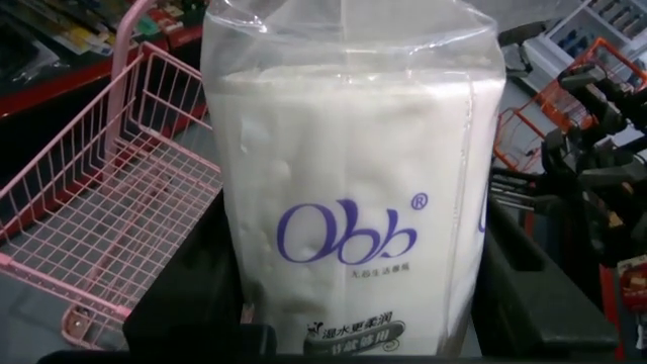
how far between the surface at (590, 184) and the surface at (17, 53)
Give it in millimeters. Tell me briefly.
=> Roughly 1517 mm.
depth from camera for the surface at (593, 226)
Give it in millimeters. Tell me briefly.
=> Roughly 1049 mm from the viewpoint.
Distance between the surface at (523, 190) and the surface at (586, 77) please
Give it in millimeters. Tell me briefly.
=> 513 mm or so.
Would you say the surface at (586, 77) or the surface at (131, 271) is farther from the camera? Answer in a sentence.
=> It's the surface at (586, 77).
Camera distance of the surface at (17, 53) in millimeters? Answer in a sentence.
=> The surface at (17, 53) sits about 782 mm away.
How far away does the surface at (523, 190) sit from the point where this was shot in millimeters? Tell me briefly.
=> 1426 mm, roughly.
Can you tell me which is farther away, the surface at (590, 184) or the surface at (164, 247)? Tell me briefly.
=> Looks like the surface at (164, 247).
